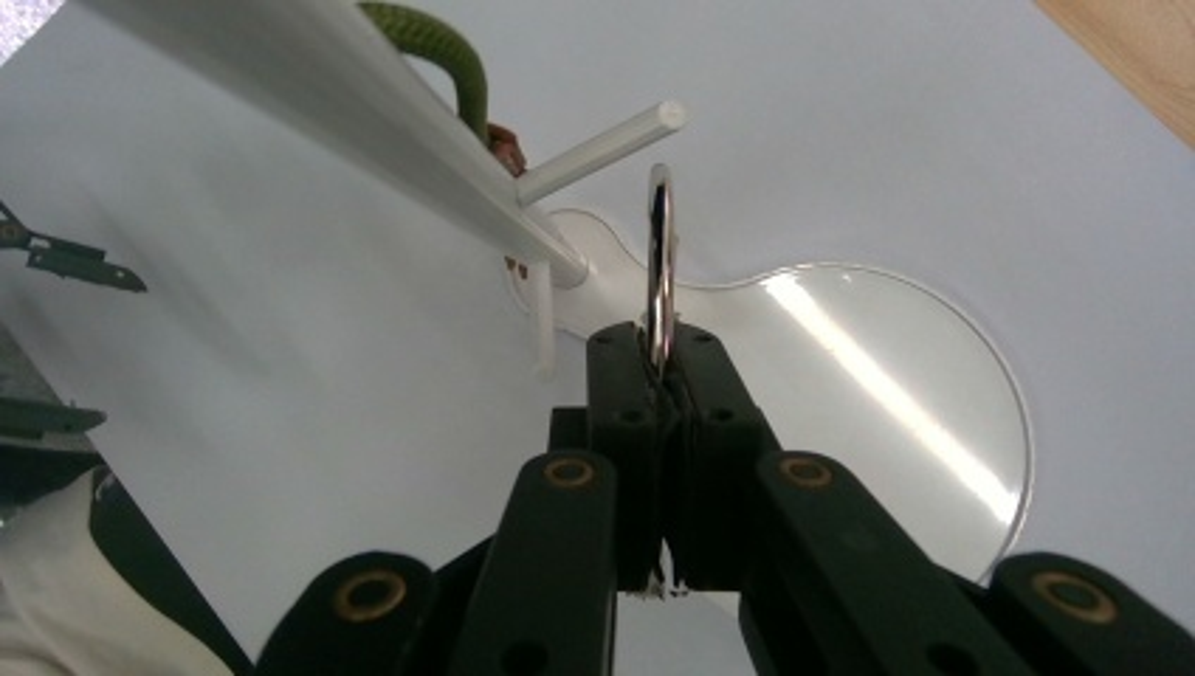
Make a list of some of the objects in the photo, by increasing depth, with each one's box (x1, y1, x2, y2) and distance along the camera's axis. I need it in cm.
- white rack stand: [87, 0, 688, 287]; 7.8 cm
- green braided rope: [361, 3, 490, 146]; 10.5 cm

